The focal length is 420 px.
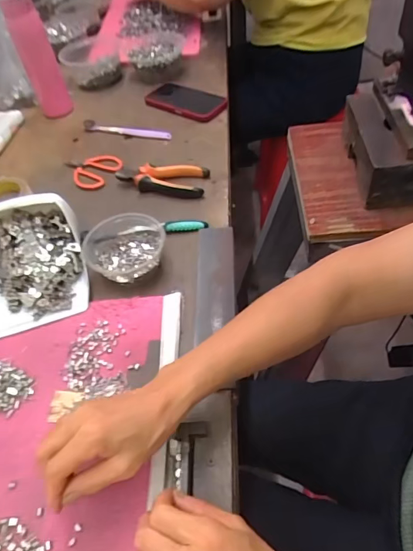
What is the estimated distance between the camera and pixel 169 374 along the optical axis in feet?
1.275

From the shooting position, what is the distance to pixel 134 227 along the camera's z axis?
24.11 inches

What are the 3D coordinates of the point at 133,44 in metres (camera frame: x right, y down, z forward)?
(-0.182, -0.575, 1.060)

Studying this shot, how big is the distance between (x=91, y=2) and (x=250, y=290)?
0.938 metres

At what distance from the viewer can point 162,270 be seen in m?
0.576

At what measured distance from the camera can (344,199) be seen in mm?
675

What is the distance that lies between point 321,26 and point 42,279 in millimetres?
962

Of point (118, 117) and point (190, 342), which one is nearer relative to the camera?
point (190, 342)

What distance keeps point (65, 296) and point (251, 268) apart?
26.08 inches

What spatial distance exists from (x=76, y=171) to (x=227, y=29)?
787 millimetres

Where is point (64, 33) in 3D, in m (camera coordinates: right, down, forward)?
(-0.350, -0.600, 1.059)

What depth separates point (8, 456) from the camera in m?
0.428

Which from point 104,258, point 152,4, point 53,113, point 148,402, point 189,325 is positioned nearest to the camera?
point 148,402

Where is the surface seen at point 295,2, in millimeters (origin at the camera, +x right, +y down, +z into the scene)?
(225, -687, 1063)

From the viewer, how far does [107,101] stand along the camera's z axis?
0.935 meters

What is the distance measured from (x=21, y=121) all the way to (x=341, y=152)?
64.6 cm

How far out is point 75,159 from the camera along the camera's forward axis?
78.5 centimetres

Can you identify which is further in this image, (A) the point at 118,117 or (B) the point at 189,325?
(A) the point at 118,117

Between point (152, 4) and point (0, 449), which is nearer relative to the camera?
point (0, 449)

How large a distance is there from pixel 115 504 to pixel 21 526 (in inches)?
3.43

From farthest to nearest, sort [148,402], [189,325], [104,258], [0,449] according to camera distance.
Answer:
1. [104,258]
2. [189,325]
3. [0,449]
4. [148,402]

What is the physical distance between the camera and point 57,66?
34.42 inches

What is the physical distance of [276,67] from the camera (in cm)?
131.7
